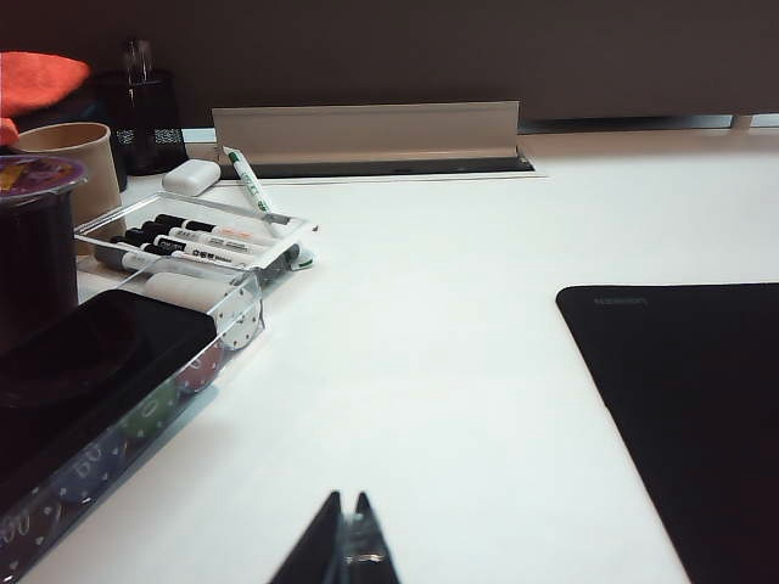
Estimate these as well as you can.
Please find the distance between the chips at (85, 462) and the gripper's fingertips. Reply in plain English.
The straight-line distance between the gripper tips and the chips at (85, 462) is 7.9 inches.
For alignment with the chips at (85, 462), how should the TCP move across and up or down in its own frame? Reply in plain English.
The sideways and vertical offset from the gripper's axis to the chips at (85, 462) is 5.1 inches to the left and 4.1 inches down.
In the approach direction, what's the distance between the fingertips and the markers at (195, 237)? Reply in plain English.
The gripper's remaining advance to be level with the markers at (195, 237) is 13.9 inches.
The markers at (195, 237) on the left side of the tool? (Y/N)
Y
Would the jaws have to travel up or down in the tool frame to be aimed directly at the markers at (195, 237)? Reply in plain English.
In gripper coordinates, the vertical direction toward the markers at (195, 237) is down.
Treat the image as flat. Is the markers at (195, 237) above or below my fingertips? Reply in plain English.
In the image, the markers at (195, 237) is above the fingertips.
